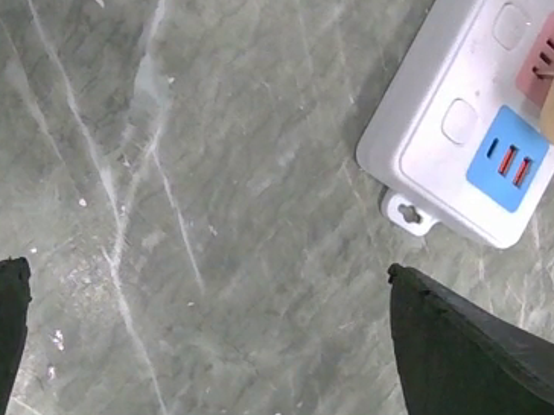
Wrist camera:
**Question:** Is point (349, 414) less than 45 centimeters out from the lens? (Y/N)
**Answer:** Y

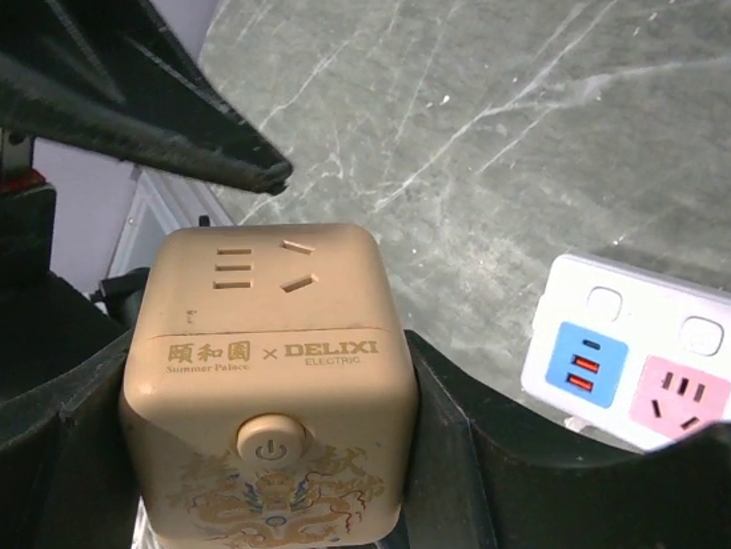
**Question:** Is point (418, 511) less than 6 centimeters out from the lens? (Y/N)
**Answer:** N

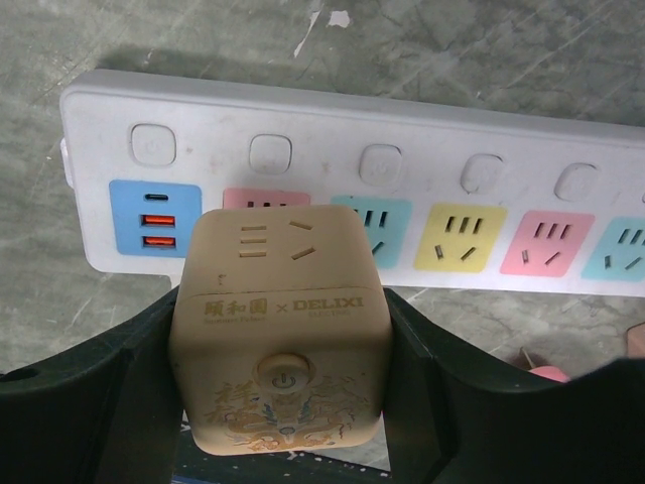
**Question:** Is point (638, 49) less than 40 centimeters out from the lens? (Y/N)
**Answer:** Y

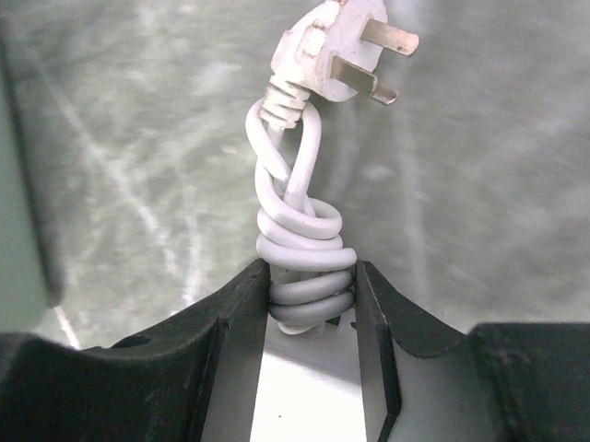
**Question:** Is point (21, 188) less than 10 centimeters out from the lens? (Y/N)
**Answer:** N

